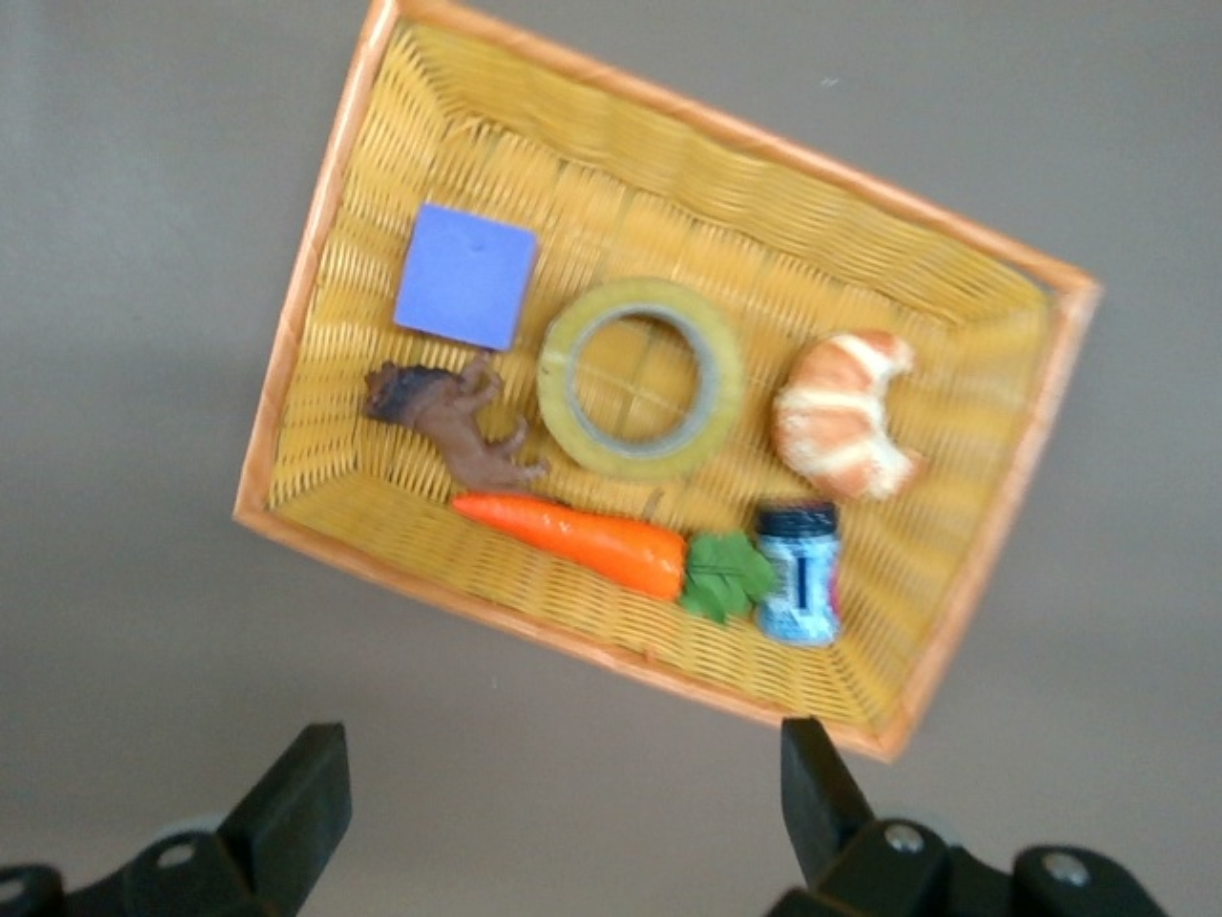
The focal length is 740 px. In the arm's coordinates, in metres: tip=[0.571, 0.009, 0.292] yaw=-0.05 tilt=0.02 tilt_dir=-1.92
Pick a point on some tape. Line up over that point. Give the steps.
Tape: pixel (669, 457)
Spot straight below the gripper: (595, 496)
Error right in the picture ≈ 0.043 m
Error up in the picture ≈ 0.027 m
Picture right, in the arm's axes = (cos(yaw), sin(yaw)) = (cos(-0.05), sin(-0.05)) = (0.999, -0.050)
Picture up, in the arm's axes = (-sin(yaw), cos(yaw)) = (0.050, 0.999)
Move = error right × picture right + error up × picture up = 0.043 × (0.999, -0.050) + 0.027 × (0.050, 0.999) = (0.044, 0.025) m
Goal = tip + move = (0.571, 0.009) + (0.044, 0.025) = (0.615, 0.034) m
Distance to move = √(0.044² + 0.025²) = 0.051 m
Lined up before moving (within 0.02 m)? 0.051 ≥ 0.02, so no
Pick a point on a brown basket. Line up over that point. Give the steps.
Brown basket: pixel (468, 113)
Spot straight below the gripper: (595, 496)
Error right in the picture ≈ -0.066 m
Error up in the picture ≈ 0.215 m
Picture right, in the arm's axes = (cos(yaw), sin(yaw)) = (cos(-0.05), sin(-0.05)) = (0.999, -0.050)
Picture up, in the arm's axes = (-sin(yaw), cos(yaw)) = (0.050, 0.999)
Move = error right × picture right + error up × picture up = -0.066 × (0.999, -0.050) + 0.215 × (0.050, 0.999) = (-0.055, 0.218) m
Goal = tip + move = (0.571, 0.009) + (-0.055, 0.218) = (0.516, 0.227) m
Distance to move = √((-0.055)² + 0.218²) = 0.225 m
Lined up before moving (within 0.02 m)? 0.225 ≥ 0.02, so no
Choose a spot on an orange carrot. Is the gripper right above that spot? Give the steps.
Orange carrot: pixel (642, 554)
Spot straight below the gripper: (595, 496)
Error right in the picture ≈ 0.027 m
Error up in the picture ≈ -0.029 m
Picture right, in the arm's axes = (cos(yaw), sin(yaw)) = (cos(-0.05), sin(-0.05)) = (0.999, -0.050)
Picture up, in the arm's axes = (-sin(yaw), cos(yaw)) = (0.050, 0.999)
Move = error right × picture right + error up × picture up = 0.027 × (0.999, -0.050) + (-0.029) × (0.050, 0.999) = (0.026, -0.030) m
Goal = tip + move = (0.571, 0.009) + (0.026, -0.030) = (0.597, -0.021) m
Distance to move = √(0.026² + (-0.030)²) = 0.040 m
Lined up (within 0.02 m)? 0.040 ≥ 0.02, so no
